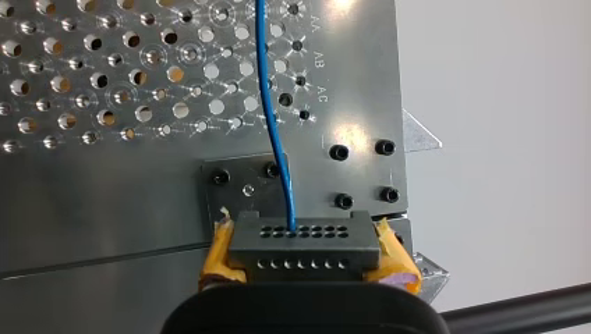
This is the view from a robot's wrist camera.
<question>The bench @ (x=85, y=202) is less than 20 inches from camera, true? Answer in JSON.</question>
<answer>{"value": true}</answer>
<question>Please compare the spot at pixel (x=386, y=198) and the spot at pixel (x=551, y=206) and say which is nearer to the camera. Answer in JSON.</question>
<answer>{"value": "spot at pixel (x=386, y=198)"}</answer>
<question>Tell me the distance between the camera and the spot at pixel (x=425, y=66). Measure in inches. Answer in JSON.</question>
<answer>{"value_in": 11.1}</answer>
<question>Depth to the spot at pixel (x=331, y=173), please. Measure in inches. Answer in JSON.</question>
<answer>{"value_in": 10.1}</answer>
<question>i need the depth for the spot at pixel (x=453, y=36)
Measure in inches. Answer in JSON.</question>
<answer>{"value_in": 11.1}</answer>
